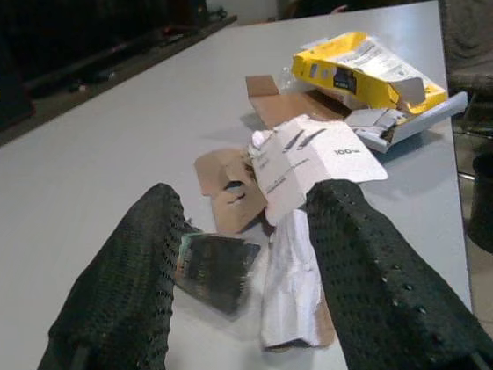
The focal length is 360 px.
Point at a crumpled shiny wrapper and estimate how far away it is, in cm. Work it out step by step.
Position in the image: (213, 269)
Opposite edges: (204, 302), (223, 236)
Apparent size = sqrt((223 - 204)^2 + (302 - 236)^2) = 69 px
Real size ≈ 4.5 cm
Depth = focal length * real size / apparent size = 360 * 4.5 / 69 = 23.5 cm
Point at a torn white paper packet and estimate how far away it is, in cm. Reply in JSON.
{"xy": [291, 281], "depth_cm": 22.5}
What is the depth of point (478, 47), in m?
1.24
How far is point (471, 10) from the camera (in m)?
1.21
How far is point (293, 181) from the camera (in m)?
0.29
